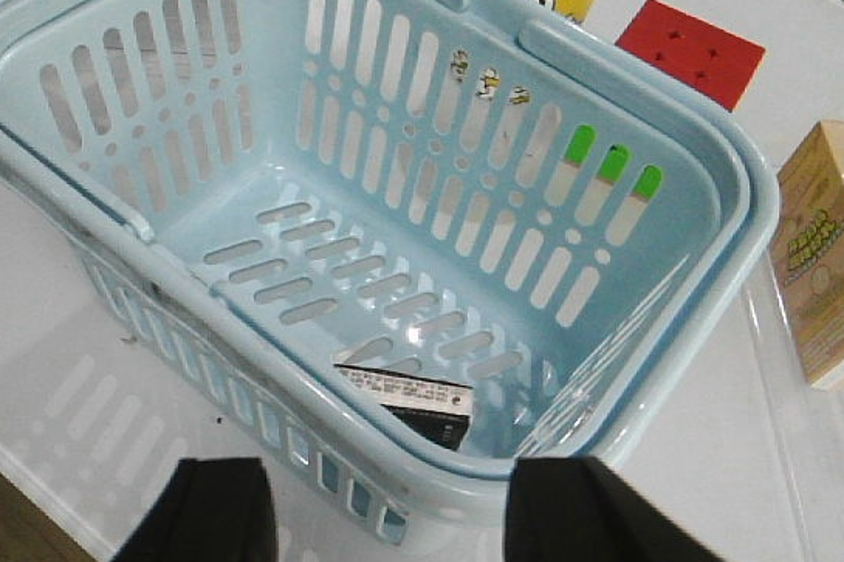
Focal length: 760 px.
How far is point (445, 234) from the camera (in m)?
0.479
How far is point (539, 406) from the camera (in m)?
0.453
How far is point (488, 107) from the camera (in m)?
0.398
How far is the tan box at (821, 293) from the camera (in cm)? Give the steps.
Physical size: about 17.0 cm
Opposite edges: (821, 123), (821, 387)
Size in pixels = 387 - 123 = 264 px
Depth = focal length * physical size / size in pixels = 760 * 17.0 / 264 = 48.9 cm
